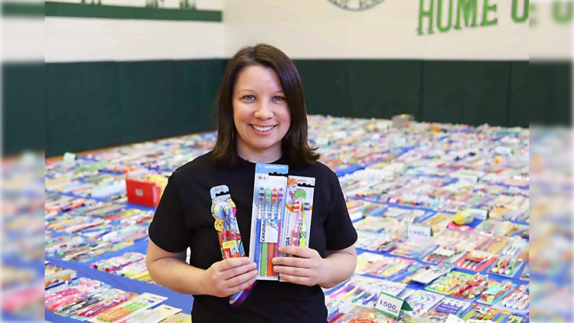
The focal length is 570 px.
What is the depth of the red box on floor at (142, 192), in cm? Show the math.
Endpoints: (125, 188), (161, 195)
Actual span ~ 28.9 cm
Apparent span = sqrt((161 - 125)**2 + (195 - 188)**2) = 37 px
Depth = focal length * actual span / apparent span = 570 * 28.9 / 37 = 445.2 cm
